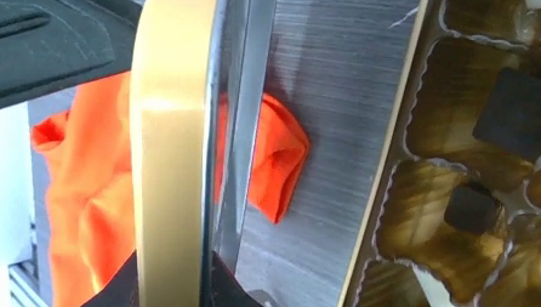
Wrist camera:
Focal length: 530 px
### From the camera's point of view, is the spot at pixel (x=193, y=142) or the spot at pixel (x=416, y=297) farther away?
The spot at pixel (x=416, y=297).

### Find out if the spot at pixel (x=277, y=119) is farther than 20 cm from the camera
Yes.

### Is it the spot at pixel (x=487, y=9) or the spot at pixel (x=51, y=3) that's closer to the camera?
The spot at pixel (x=51, y=3).

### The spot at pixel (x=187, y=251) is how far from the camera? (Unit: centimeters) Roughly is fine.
Around 9 cm.

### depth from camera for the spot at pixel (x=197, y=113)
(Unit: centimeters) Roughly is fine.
Around 8 cm.

